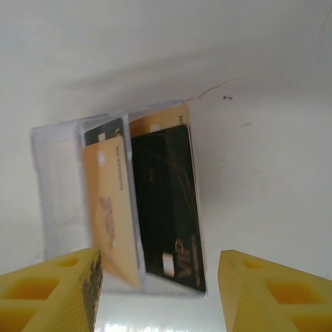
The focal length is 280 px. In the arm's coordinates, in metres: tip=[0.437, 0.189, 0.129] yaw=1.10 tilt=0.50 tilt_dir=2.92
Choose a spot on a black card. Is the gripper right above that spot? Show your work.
Black card: pixel (168, 199)
Spot straight below the gripper: (173, 229)
Error right in the picture ≈ -0.002 m
Error up in the picture ≈ 0.016 m
Picture right, in the arm's axes = (cos(yaw), sin(yaw)) = (cos(1.10), sin(1.10)) = (0.454, 0.891)
Picture up, in the arm's axes = (-sin(yaw), cos(yaw)) = (-0.891, 0.454)
Move = error right × picture right + error up × picture up = -0.002 × (0.454, 0.891) + 0.016 × (-0.891, 0.454) = (-0.015, 0.005) m
Target = tip + move = (0.437, 0.189) + (-0.015, 0.005) = (0.422, 0.194) m
Length of the move = √((-0.015)² + 0.005²) = 0.016 m
Lined up (within 0.02 m)? 0.016 < 0.02, so yes
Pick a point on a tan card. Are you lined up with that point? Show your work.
Tan card: pixel (110, 206)
Spot straight below the gripper: (173, 229)
Error right in the picture ≈ -0.039 m
Error up in the picture ≈ 0.009 m
Picture right, in the arm's axes = (cos(yaw), sin(yaw)) = (cos(1.10), sin(1.10)) = (0.454, 0.891)
Picture up, in the arm's axes = (-sin(yaw), cos(yaw)) = (-0.891, 0.454)
Move = error right × picture right + error up × picture up = -0.039 × (0.454, 0.891) + 0.009 × (-0.891, 0.454) = (-0.026, -0.031) m
Target = tip + move = (0.437, 0.189) + (-0.026, -0.031) = (0.411, 0.158) m
Length of the move = √((-0.026)² + (-0.031)²) = 0.040 m
Lined up (within 0.02 m)? 0.040 ≥ 0.02, so no
